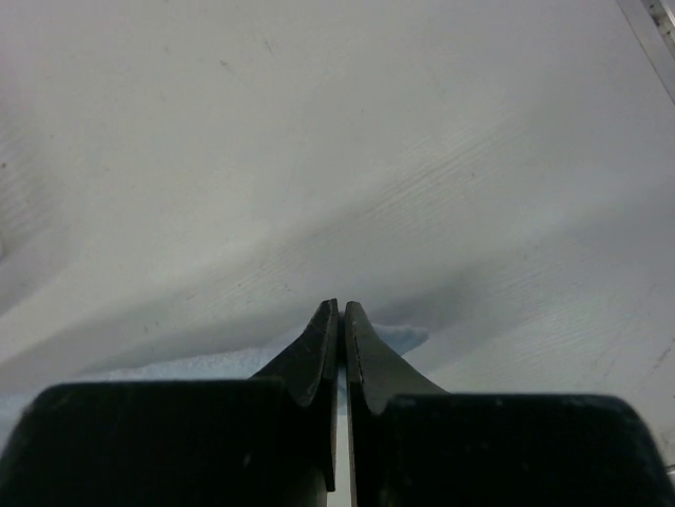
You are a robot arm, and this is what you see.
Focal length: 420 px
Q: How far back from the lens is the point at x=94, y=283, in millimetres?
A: Roughly 410 millimeters.
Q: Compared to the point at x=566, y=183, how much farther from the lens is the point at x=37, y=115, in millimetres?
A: 119 millimeters, approximately.
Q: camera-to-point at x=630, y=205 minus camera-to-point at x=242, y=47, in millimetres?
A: My estimate is -62 millimeters.
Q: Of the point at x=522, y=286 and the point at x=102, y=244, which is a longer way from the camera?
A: The farther one is the point at x=102, y=244.
